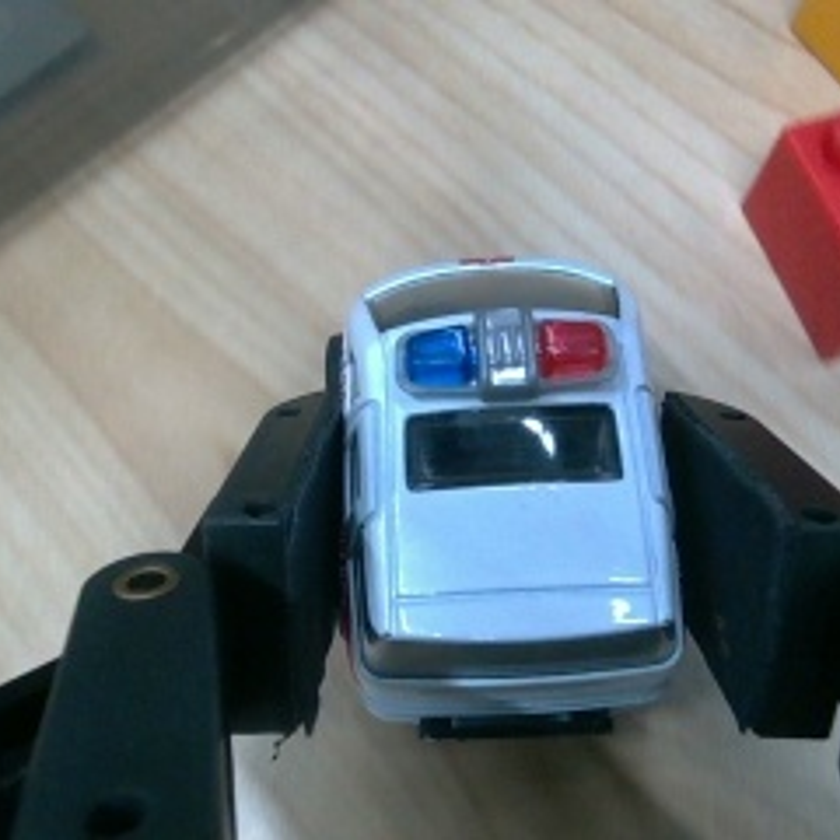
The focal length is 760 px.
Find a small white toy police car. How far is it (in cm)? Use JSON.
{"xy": [512, 572], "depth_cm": 7.2}
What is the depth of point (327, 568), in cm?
8.4
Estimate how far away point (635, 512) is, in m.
0.075
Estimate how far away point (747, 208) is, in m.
0.127
